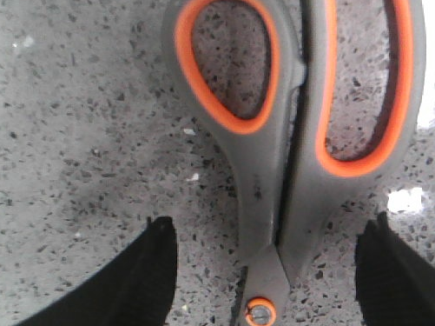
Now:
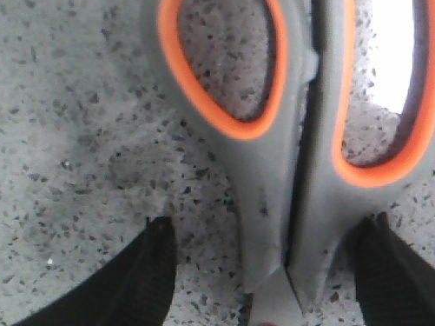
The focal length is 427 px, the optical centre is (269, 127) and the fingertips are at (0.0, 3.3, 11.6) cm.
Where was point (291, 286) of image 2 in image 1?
[280, 262]
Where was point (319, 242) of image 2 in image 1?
[304, 224]
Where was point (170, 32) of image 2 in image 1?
[185, 44]
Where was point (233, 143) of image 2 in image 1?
[234, 137]
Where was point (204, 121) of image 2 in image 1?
[210, 118]
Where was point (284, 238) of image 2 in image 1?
[275, 219]
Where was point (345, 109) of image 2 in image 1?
[327, 111]
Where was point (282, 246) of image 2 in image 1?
[273, 226]
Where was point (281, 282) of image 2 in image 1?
[272, 257]
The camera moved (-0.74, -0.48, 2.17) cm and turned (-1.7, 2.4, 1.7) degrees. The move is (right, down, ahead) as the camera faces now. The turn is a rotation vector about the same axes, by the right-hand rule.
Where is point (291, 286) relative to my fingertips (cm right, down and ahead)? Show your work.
Same point in image 1: (280, 262)
Lens distortion: small
Corrected for the turn = (280, 262) rotated by (1.7, -2.4, -1.7) degrees = (266, 248)
Parallax in y = 248 - 286 = -38 px
Pixels from centre = 248 - 127 = 121 px
Depth = (focal length × move down - pixels from centre × move ahead) / parallax = (427 × (-0.48) - 121 × 2.17) / (-38) = (-204.96 - 262.57) / (-38) = -467.53 / (-38) = 12.3 cm
Right of the camera = (x - centre x) × depth / focal length = (291 - 269) × 12.3 / 427 = 0.6 cm
Down from the camera = (y - centre y) × depth / focal length = (286 - 127) × 12.3 / 427 = 4.6 cm
From the fingertips = (right, down, depth) - fingertips = (0.6, 4.6, 12.3) - (0.0, 3.3, 11.6) = (0.6, 1.3, 0.7) cm
Between the fingers? maybe
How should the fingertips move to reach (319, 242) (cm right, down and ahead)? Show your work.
Same point in image 1: (304, 224)
Lens distortion: small
Corrected for the turn = (304, 224) rotated by (1.7, -2.4, -1.7) degrees = (289, 210)
Parallax in y = 210 - 242 = -32 px
Pixels from centre = 210 - 127 = 83 px
Depth = (focal length × move down - pixels from centre × move ahead) / parallax = (427 × (-0.48) - 83 × 2.17) / (-32) = (-204.96 - 180.11) / (-32) = -385.07 / (-32) = 12.0 cm
Right of the camera = (x - centre x) × depth / focal length = (319 - 269) × 12.0 / 427 = 1.4 cm
Down from the camera = (y - centre y) × depth / focal length = (242 - 127) × 12.0 / 427 = 3.2 cm
From the fingertips = (right, down, depth) - fingertips = (1.4, 3.2, 12.0) - (0.0, 3.3, 11.6) = (1.4, -0.1, 0.4) cm
Between the fingers? yes
